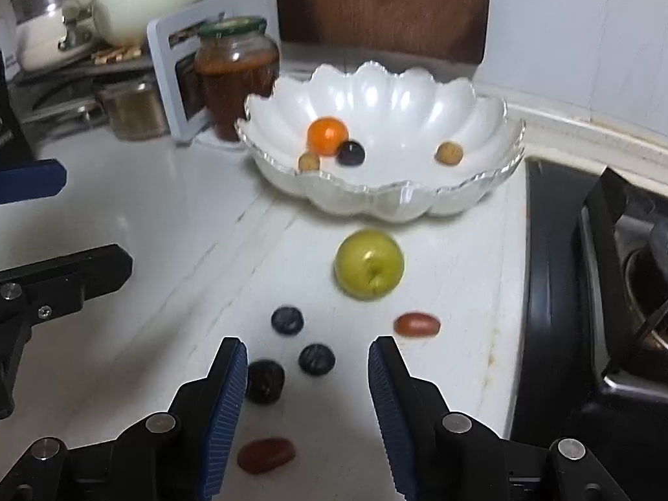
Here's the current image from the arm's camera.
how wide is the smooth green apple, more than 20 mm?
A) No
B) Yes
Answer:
B
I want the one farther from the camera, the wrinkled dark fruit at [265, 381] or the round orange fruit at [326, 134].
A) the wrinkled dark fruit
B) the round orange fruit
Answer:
B
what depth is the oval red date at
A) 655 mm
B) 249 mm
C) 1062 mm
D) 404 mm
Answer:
B
